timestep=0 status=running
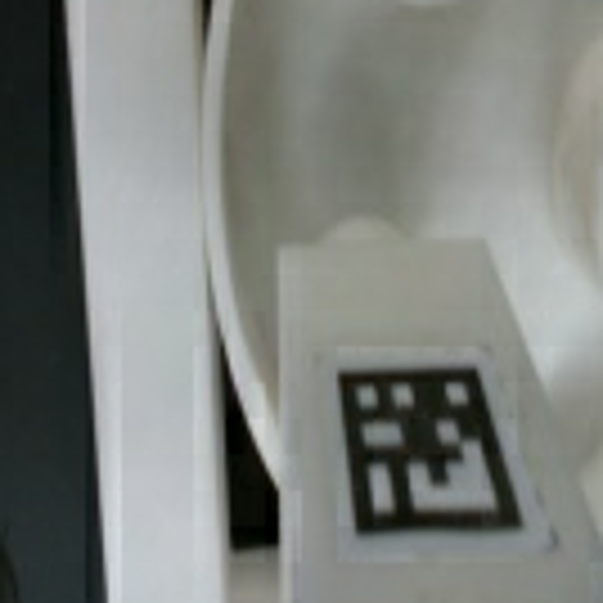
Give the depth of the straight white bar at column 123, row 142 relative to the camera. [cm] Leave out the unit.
11.7

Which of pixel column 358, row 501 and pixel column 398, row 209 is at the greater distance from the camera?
pixel column 398, row 209

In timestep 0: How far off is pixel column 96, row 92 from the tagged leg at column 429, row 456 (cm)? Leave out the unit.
6.3

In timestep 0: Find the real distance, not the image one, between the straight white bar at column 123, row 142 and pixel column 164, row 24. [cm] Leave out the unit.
1.3

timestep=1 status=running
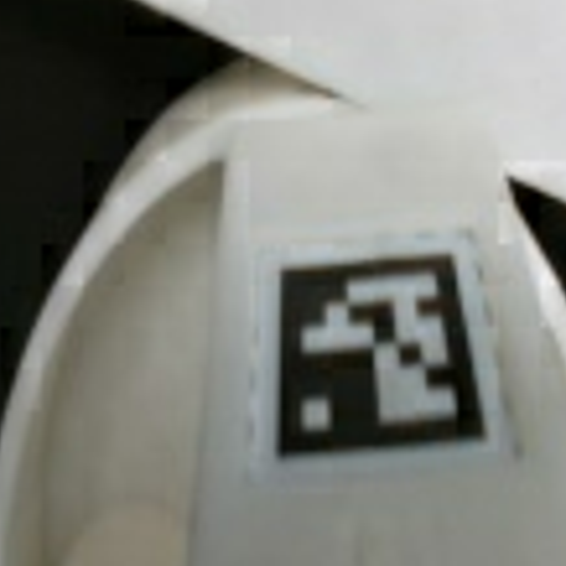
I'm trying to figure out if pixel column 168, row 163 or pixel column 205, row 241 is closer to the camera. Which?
pixel column 168, row 163

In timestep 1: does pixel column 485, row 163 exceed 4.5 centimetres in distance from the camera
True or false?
True.

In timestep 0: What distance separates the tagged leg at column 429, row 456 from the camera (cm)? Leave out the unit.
9.4

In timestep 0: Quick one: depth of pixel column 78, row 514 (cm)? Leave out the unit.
15.6

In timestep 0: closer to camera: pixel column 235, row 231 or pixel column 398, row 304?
pixel column 398, row 304

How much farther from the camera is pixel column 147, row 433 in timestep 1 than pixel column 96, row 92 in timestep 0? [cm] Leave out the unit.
3.5

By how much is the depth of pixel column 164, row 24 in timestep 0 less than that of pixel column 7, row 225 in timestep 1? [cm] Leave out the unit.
3.9

